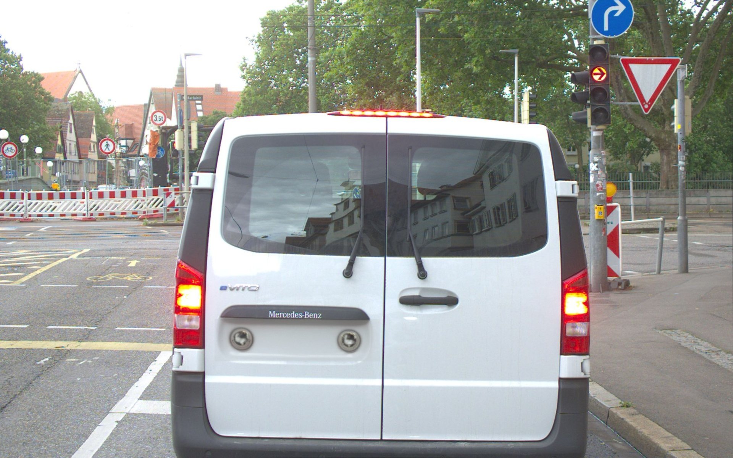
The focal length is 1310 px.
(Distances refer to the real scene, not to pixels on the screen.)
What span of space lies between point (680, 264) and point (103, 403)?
16488mm

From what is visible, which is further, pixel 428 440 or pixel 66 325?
pixel 66 325

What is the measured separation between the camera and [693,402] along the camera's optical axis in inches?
353

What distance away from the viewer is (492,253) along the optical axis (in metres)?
5.51

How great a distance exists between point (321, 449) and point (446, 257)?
3.14ft

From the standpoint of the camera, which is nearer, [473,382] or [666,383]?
[473,382]

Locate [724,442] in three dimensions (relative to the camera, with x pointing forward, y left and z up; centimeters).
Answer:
(769, -212, -127)

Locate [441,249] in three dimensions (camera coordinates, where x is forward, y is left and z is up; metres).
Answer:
(5.60, -0.33, -0.10)

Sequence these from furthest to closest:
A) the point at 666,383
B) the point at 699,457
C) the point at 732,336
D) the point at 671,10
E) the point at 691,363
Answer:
the point at 671,10 → the point at 732,336 → the point at 691,363 → the point at 666,383 → the point at 699,457

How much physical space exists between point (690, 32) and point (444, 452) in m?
50.5

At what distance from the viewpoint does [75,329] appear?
13212mm

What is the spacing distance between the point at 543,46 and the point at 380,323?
44756 millimetres

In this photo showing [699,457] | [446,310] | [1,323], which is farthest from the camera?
[1,323]

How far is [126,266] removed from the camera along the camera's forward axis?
70.4 feet

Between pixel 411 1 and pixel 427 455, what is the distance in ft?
138

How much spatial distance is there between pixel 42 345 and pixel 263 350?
280 inches

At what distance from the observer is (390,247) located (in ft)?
17.9

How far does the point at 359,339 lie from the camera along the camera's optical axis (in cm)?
543

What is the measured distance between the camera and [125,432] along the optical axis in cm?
821

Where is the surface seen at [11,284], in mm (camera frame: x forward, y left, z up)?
(17977, 4850, -827)

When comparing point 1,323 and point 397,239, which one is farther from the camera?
point 1,323

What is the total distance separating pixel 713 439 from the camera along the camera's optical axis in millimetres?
7723

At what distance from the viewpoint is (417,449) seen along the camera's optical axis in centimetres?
547
